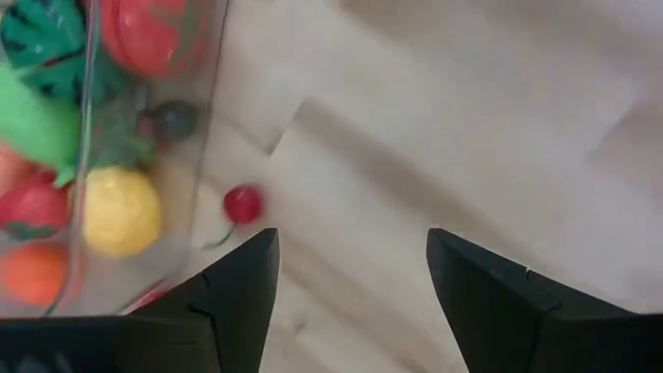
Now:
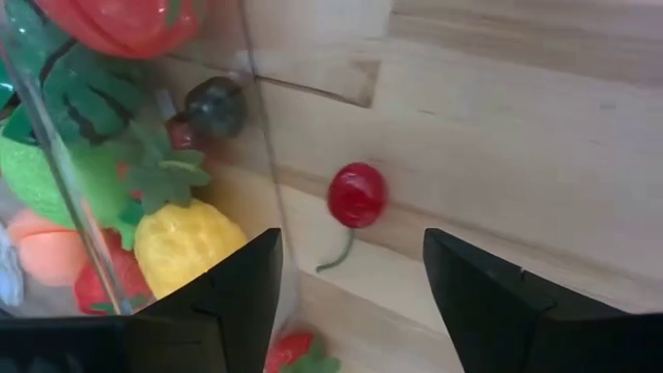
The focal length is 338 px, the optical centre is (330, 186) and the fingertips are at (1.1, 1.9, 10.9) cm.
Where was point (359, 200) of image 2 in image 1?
[243, 208]
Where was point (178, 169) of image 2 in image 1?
[132, 146]
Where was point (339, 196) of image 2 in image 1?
[230, 202]
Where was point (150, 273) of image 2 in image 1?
[87, 210]
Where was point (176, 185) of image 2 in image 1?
[127, 155]
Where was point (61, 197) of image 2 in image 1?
[27, 130]
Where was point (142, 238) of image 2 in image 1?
[88, 184]
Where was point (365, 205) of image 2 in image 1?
[245, 212]
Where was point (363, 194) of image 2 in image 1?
[246, 203]
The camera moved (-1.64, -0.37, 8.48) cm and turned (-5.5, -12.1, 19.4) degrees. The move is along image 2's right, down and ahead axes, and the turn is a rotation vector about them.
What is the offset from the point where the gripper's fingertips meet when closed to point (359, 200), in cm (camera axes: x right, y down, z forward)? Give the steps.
Same point in image 1: (243, 208)
Lens distortion: small
Corrected for the turn = (243, 208) rotated by (5.5, 12.1, -19.4) degrees = (322, 191)
Shift in x = 322 - 359 = -37 px
Pixels from centre = 322 - 330 = -8 px
Depth = (focal length * move right - pixels from centre * move ahead) / shift = (338 * (-1.64) - (-8) * 8.48) / (-37) = (-554.32 - (-67.84)) / (-37) = -486.48 / (-37) = 13.1 cm
Right of the camera = (x - centre x) * depth / focal length = (359 - 330) * 13.1 / 338 = 1.1 cm
Down from the camera = (y - centre y) * depth / focal length = (200 - 186) * 13.1 / 338 = 0.5 cm
From the fingertips = (right, down, depth) - fingertips = (1.1, 0.5, 13.1) - (1.1, 1.9, 10.9) = (0.0, -1.4, 2.2) cm
Between the fingers? no
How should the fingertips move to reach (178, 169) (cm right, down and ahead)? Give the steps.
Same point in image 1: (132, 146)
Lens distortion: small
Corrected for the turn = (132, 146) rotated by (5.5, 12.1, -19.4) degrees = (210, 170)
Shift in x = 210 - 178 = 32 px
Pixels from centre = 210 - 330 = -120 px
Depth = (focal length * move right - pixels from centre * move ahead) / shift = (338 * (-1.64) - (-120) * 8.48) / 32 = (-554.32 - (-1017.6)) / 32 = 463.28 / 32 = 14.5 cm
Right of the camera = (x - centre x) * depth / focal length = (178 - 330) * 14.5 / 338 = -6.5 cm
Down from the camera = (y - centre y) * depth / focal length = (169 - 186) * 14.5 / 338 = -0.7 cm
From the fingertips = (right, down, depth) - fingertips = (-6.5, -0.7, 14.5) - (1.1, 1.9, 10.9) = (-7.6, -2.6, 3.6) cm
Between the fingers? no
